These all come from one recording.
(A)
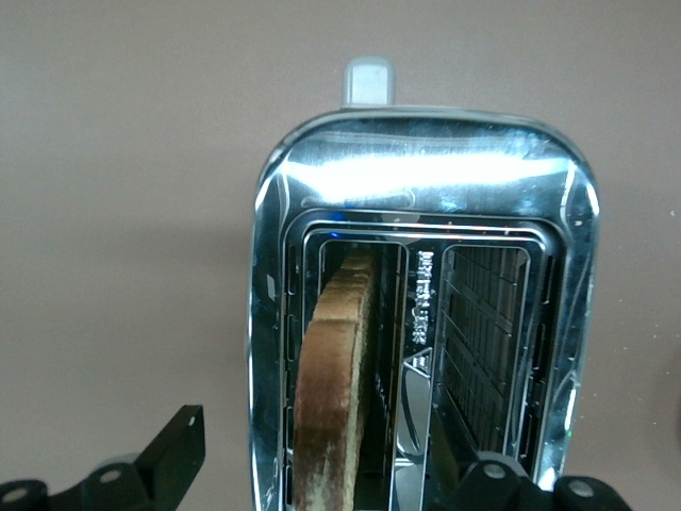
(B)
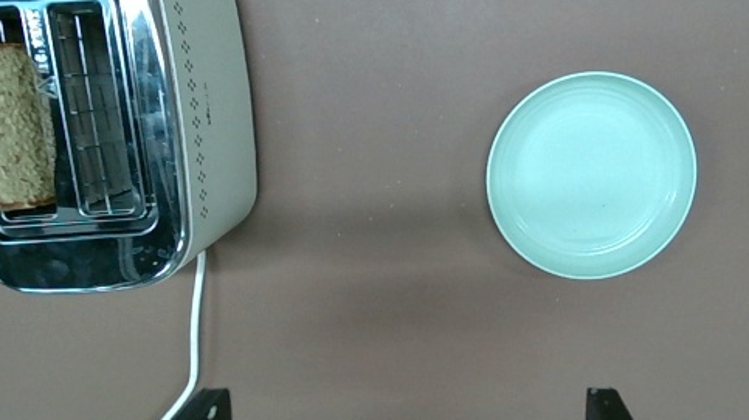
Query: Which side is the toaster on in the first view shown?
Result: right
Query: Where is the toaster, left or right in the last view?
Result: left
